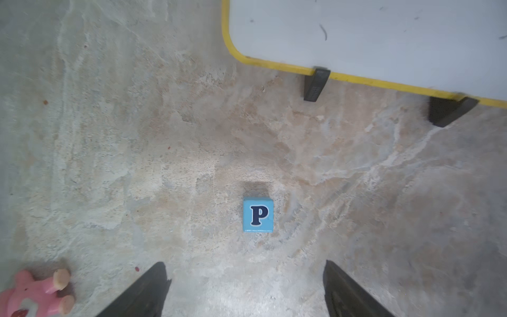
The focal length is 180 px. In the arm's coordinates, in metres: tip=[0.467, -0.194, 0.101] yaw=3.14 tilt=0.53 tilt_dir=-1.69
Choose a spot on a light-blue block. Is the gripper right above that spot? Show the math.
Light-blue block: pixel (257, 206)
Going straight down, the gripper lands at: (240, 225)
Offset right in the image ≈ 0.015 m
Offset up in the image ≈ 0.020 m
Image right, in the arm's axes = (cos(yaw), sin(yaw)) = (cos(3.14), sin(3.14)) = (-1.000, 0.002)
Image up, in the arm's axes = (-sin(yaw), cos(yaw)) = (-0.002, -1.000)
Move = offset right × image right + offset up × image up = 0.015 × (-1.000, 0.002) + 0.020 × (-0.002, -1.000) = (-0.015, -0.020) m
New position = tip + move = (0.467, -0.194) + (-0.015, -0.020) = (0.452, -0.214) m
Distance to move = √((-0.015)² + (-0.020)²) = 0.025 m
Lined up (within 0.02 m)? 0.025 ≥ 0.02, so no
